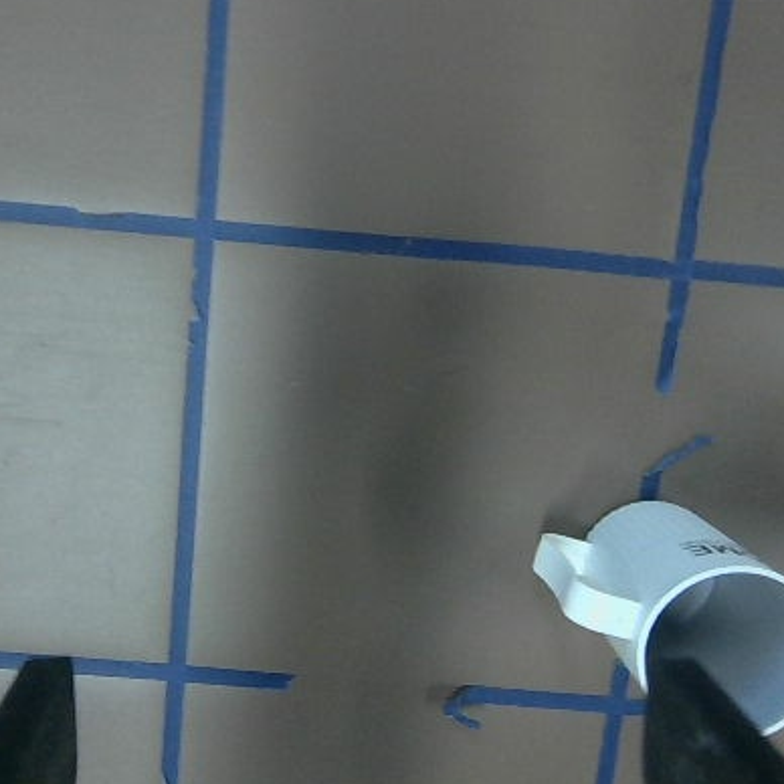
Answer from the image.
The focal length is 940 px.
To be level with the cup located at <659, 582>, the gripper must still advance 275 mm.
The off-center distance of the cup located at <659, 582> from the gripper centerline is 164 mm right.
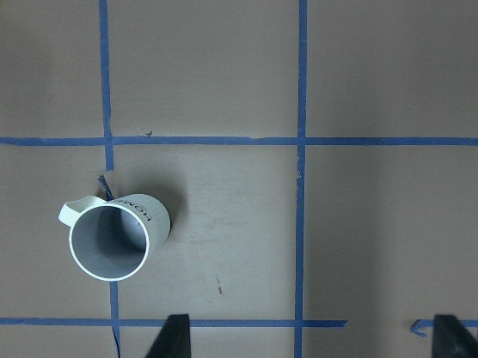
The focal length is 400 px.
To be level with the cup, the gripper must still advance 338 mm.
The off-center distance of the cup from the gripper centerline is 219 mm left.
